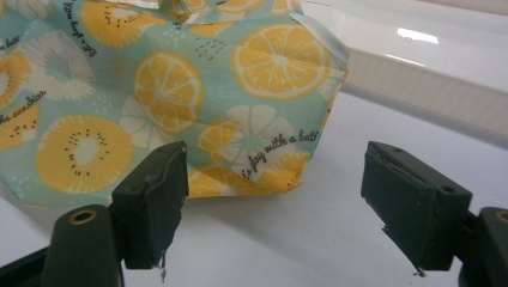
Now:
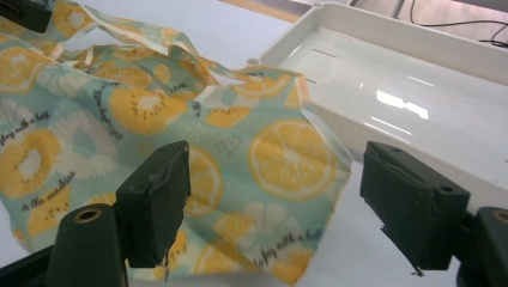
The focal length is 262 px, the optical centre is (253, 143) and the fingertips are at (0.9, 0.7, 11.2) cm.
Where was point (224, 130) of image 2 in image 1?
[205, 36]
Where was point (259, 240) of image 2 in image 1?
[246, 146]
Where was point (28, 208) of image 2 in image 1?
out of view
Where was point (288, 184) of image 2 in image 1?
[276, 87]
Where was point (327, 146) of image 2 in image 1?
[320, 43]
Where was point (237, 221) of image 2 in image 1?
[221, 130]
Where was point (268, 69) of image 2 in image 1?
out of view
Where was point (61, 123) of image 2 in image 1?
[32, 44]
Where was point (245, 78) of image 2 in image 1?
out of view
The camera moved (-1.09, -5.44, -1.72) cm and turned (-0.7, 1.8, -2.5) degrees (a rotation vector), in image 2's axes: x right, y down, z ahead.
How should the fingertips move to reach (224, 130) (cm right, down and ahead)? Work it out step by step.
Match in image 1: (205, 36)
Lens distortion: small
With the camera's turn undone = (205, 36) rotated by (0.7, -1.8, 2.5) degrees = (201, 29)
Parallax in y = 29 - 130 = -101 px
Pixels from centre = 29 - 143 = -114 px
Depth = (focal length * move down - pixels from centre * move ahead) / parallax = (262 * (-5.44) - (-114) * (-1.72)) / (-101) = (-1425.28 - 196.08) / (-101) = -1621.36 / (-101) = 16.1 cm
Right of the camera = (x - centre x) * depth / focal length = (224 - 253) * 16.1 / 262 = -1.8 cm
Down from the camera = (y - centre y) * depth / focal length = (130 - 143) * 16.1 / 262 = -0.8 cm
Offset = (right, down, depth) - fingertips = (-1.8, -0.8, 16.1) - (0.9, 0.7, 11.2) = (-2.7, -1.5, 4.9) cm
Between the fingers? no
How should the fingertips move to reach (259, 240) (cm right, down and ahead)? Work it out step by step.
Match in image 1: (246, 146)
Lens distortion: small
With the camera's turn undone = (246, 146) rotated by (0.7, -1.8, 2.5) degrees = (238, 142)
Parallax in y = 142 - 240 = -98 px
Pixels from centre = 142 - 143 = -1 px
Depth = (focal length * move down - pixels from centre * move ahead) / parallax = (262 * (-5.44) - (-1) * (-1.72)) / (-98) = (-1425.28 - 1.72) / (-98) = -1427 / (-98) = 14.6 cm
Right of the camera = (x - centre x) * depth / focal length = (259 - 253) * 14.6 / 262 = 0.3 cm
Down from the camera = (y - centre y) * depth / focal length = (240 - 143) * 14.6 / 262 = 5.4 cm
Offset = (right, down, depth) - fingertips = (0.3, 5.4, 14.6) - (0.9, 0.7, 11.2) = (-0.6, 4.7, 3.4) cm
Between the fingers? no
